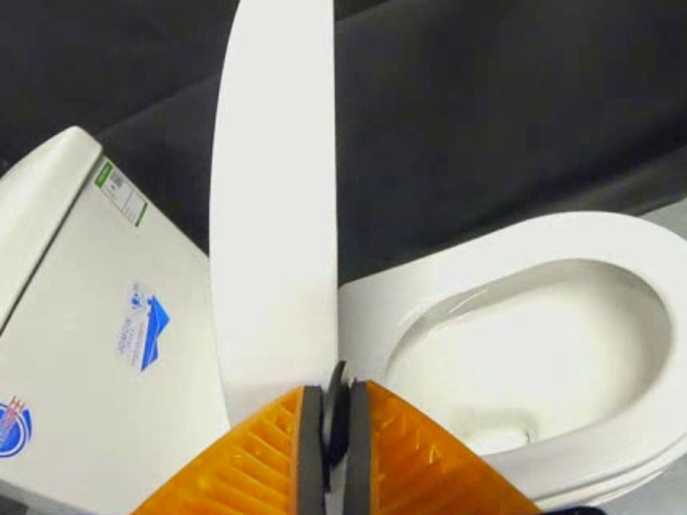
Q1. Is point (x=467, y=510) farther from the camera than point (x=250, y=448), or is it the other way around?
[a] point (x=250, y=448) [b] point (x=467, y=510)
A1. a

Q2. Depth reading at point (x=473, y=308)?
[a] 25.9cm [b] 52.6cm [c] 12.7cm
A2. b

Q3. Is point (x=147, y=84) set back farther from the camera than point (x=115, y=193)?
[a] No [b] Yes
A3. b

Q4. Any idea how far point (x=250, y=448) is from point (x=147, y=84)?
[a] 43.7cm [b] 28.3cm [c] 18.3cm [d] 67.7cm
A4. d

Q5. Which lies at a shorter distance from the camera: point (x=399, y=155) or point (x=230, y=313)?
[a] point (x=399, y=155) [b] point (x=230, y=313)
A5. b

